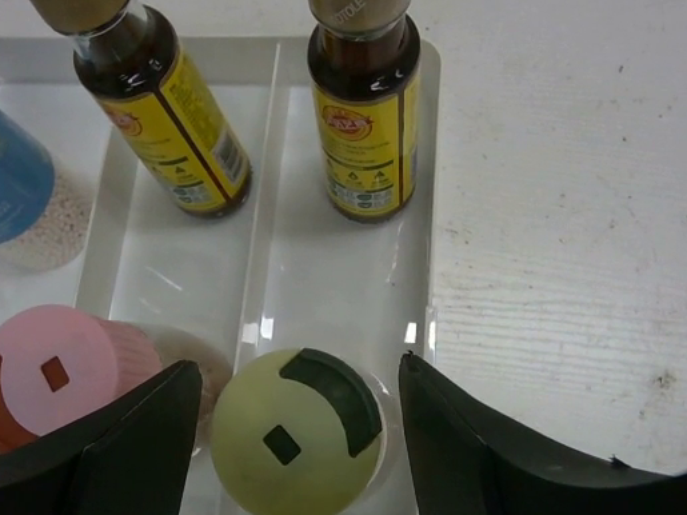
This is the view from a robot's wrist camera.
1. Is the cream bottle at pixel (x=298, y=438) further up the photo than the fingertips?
No.
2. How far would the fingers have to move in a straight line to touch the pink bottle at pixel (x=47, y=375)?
About 7.2 centimeters from the pink bottle at pixel (x=47, y=375).
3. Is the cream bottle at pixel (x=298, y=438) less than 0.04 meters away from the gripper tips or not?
yes
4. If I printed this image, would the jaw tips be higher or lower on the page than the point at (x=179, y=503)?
In the image, the jaw tips appear higher than the point at (x=179, y=503).
